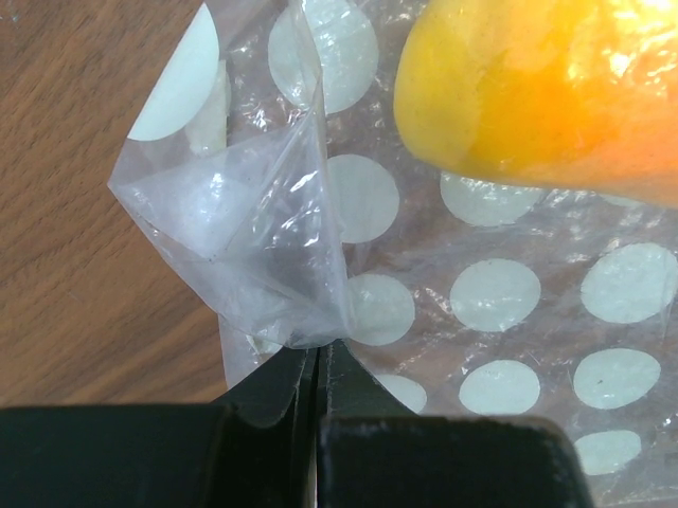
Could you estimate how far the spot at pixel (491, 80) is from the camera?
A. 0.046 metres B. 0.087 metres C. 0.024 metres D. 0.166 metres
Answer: B.
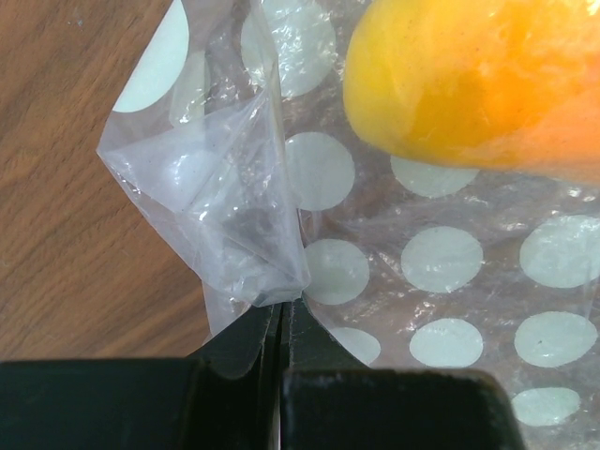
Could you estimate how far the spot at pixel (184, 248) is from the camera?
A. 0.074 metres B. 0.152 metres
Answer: B.
